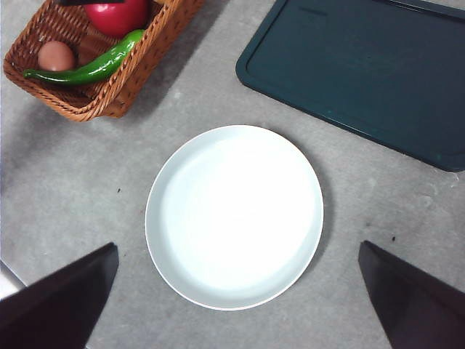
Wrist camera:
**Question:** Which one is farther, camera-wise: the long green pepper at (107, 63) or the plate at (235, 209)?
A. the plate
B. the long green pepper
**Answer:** B. the long green pepper

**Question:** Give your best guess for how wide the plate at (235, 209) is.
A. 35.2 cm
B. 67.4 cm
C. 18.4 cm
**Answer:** C. 18.4 cm

